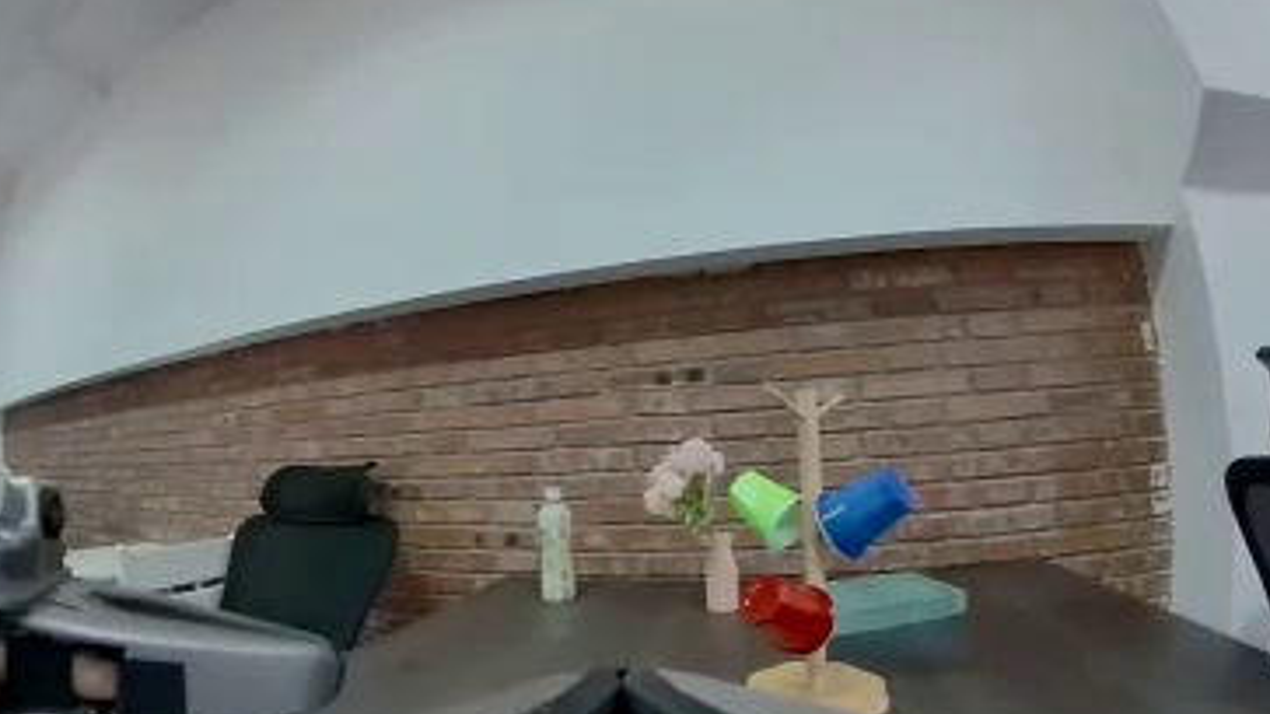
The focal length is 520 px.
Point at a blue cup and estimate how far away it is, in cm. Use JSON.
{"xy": [862, 516], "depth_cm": 46.8}
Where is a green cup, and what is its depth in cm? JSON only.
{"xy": [767, 505], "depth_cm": 55.9}
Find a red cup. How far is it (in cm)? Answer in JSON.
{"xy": [792, 610], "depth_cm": 46.2}
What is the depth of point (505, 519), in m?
1.25
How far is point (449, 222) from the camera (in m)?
1.19
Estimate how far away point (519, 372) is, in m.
1.27
